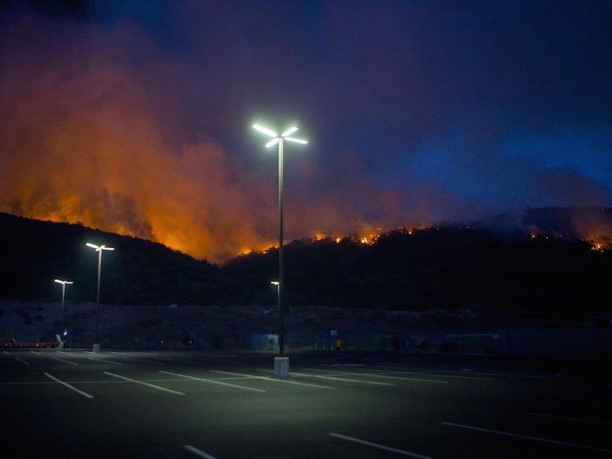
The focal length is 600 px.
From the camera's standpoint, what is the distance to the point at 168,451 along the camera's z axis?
8693 millimetres

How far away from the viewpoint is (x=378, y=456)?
846 centimetres

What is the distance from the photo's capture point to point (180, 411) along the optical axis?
13.2 meters

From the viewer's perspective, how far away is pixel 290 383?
20.8m

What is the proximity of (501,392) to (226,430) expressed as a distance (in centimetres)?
1026

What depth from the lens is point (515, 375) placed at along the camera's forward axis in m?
24.8

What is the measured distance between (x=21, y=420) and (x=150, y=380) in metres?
10.3

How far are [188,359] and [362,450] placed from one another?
1322 inches

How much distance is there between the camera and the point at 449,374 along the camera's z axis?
2537cm

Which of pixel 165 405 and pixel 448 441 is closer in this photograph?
pixel 448 441

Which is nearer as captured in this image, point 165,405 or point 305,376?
point 165,405

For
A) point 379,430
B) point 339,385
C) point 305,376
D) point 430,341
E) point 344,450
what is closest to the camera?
point 344,450

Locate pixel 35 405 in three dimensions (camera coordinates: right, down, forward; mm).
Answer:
(-6586, 4284, 14417)

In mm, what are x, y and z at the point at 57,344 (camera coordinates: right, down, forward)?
(-30399, 14144, 72449)

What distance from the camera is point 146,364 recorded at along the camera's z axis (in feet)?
108

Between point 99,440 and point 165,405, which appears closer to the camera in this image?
point 99,440

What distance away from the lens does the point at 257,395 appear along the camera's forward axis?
16.7 meters

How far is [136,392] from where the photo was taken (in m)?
17.7

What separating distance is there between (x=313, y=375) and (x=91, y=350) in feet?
137

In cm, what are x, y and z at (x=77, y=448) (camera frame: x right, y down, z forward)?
(-345, 331, 897)

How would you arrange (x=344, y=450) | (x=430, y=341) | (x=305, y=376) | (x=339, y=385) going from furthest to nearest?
(x=430, y=341) > (x=305, y=376) > (x=339, y=385) > (x=344, y=450)

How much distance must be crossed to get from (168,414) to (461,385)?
11355mm

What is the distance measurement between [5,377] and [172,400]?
11066mm
